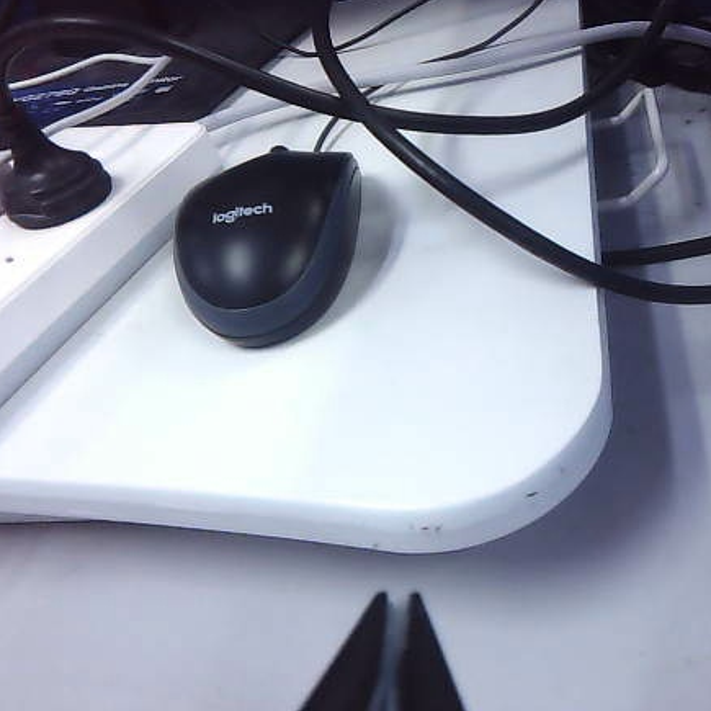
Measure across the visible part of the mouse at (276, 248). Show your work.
Actual span ≈ 5.8 cm
Opposite edges: (173, 239), (352, 255)
Apparent span = √((352 − 173)² + (255 − 239)²) = 180 px
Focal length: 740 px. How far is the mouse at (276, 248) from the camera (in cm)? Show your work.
Distance from the camera = focal length × actual span / apparent span = 740 × 5.8 / 180 = 23.8 cm
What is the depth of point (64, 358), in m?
0.249
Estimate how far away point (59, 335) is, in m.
0.251
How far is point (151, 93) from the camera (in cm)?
43.5
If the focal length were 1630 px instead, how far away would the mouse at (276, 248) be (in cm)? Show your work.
Distance from the camera = focal length × actual span / apparent span = 1630 × 5.8 / 180 = 52.5 cm
